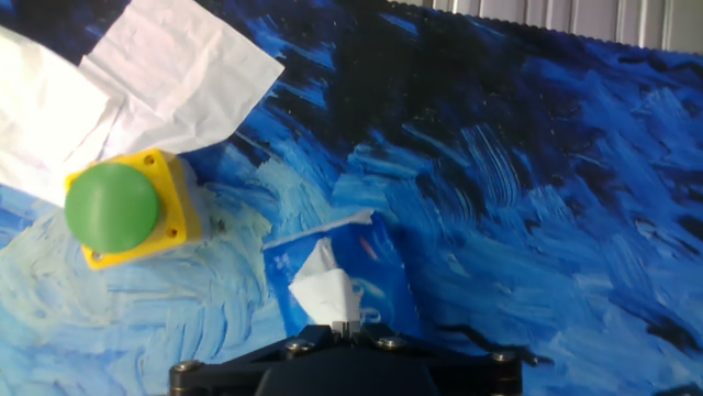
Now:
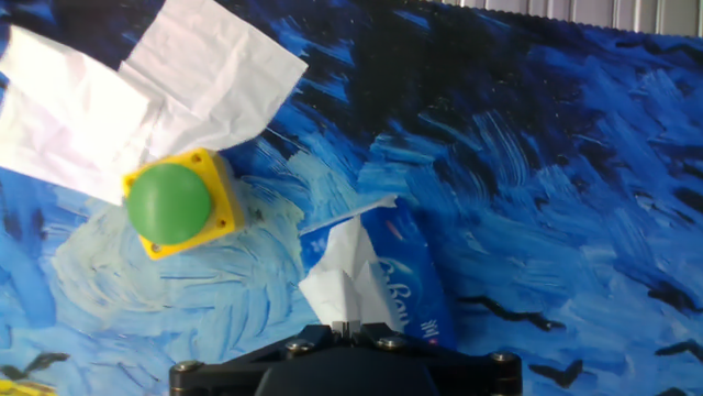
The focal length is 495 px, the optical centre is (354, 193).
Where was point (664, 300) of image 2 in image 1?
[663, 337]
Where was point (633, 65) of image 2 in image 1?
[636, 82]
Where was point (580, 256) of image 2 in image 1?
[573, 285]
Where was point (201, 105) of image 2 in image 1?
[166, 105]
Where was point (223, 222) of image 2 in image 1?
[174, 231]
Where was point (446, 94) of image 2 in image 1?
[432, 103]
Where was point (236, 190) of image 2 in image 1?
[196, 198]
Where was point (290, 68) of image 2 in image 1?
[265, 70]
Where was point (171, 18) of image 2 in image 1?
[140, 12]
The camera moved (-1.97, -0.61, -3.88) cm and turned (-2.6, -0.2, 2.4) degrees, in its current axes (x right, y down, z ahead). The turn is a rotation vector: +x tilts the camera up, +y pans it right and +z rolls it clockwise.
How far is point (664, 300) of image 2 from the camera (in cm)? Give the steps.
In image 1: (663, 337)
Lens distortion: small
Corrected for the turn = (663, 337) rotated by (2.6, 0.2, -2.4) degrees = (667, 300)
Shift in x = 667 − 664 = 3 px, too small to triangulate
Depth ≈ 44.2 cm
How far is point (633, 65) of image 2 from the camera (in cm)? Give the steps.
In image 1: (636, 82)
Lens distortion: small
Corrected for the turn = (636, 82) rotated by (2.6, 0.2, -2.4) degrees = (636, 46)
Shift in y = 46 − 65 = -19 px
Pixels from centre = 46 − 193 = -147 px
Depth = (focal length × move down − pixels from centre × move ahead) ÷ shift = (495 × (-0.61) − (-147) × (-3.88)) ÷ (-19) = (-301.95 − 570.36) ÷ (-19) = -872.31 ÷ (-19) = 45.9 cm
